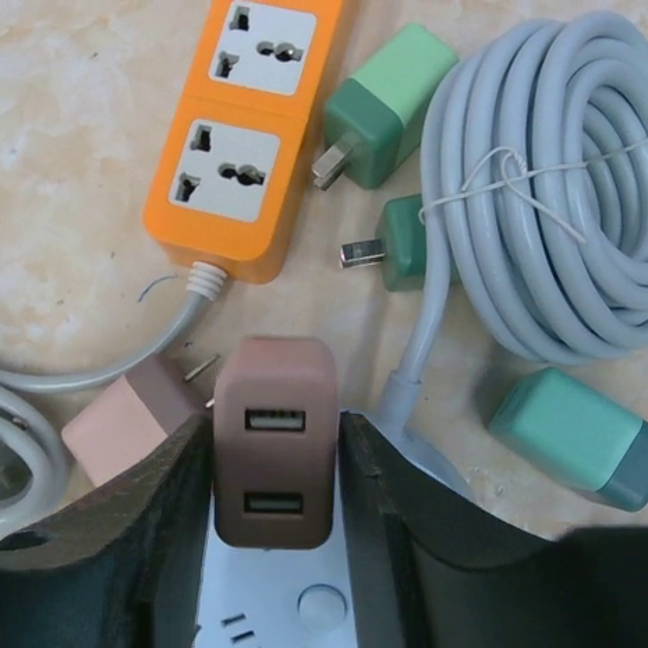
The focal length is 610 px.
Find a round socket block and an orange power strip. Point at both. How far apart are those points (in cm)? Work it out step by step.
Round socket block: pixel (255, 627), depth ≈ 18.1 cm
Orange power strip: pixel (245, 133), depth ≈ 21.5 cm
Difference in the image plane ≈ 16.1 cm
Depth difference = 21.5 − 18.1 = 3.4 cm
Straight-line distance = √(difference in the image plane² + depth difference²) = √(16.1² + 3.4²) = 16.5 cm
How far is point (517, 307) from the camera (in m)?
0.169
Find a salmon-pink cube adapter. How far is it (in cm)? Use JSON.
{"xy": [121, 425], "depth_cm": 20.8}
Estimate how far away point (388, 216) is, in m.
0.197
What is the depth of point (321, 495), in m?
0.131
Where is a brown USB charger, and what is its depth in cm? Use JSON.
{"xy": [273, 441], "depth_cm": 12.5}
